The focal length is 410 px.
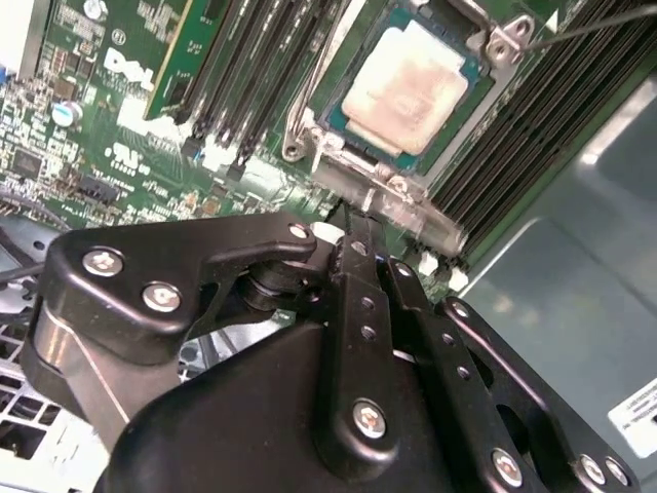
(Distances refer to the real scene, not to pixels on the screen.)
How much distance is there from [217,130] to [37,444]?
0.16 meters

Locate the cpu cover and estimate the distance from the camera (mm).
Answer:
(395, 200), 199 mm

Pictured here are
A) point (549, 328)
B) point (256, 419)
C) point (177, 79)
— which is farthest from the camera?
point (549, 328)

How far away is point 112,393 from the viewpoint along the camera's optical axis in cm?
6.1

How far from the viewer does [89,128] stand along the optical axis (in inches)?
7.02

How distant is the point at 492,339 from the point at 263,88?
0.13 meters

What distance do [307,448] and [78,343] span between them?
4.1 centimetres

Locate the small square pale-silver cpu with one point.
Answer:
[411,88]

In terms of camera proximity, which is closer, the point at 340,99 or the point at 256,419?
the point at 256,419

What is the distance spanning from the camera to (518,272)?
0.656ft

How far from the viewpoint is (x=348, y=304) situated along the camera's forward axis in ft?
0.29

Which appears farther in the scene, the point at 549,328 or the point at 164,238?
the point at 549,328

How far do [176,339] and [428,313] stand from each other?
62mm

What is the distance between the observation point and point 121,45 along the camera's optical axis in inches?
6.38

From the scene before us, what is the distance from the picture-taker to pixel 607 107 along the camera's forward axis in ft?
0.60

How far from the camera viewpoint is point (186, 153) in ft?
0.56

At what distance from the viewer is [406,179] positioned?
19.2 cm

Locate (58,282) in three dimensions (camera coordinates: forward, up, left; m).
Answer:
(0.064, -0.006, 0.043)

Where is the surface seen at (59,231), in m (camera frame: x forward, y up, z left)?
(0.208, 0.007, 0.138)
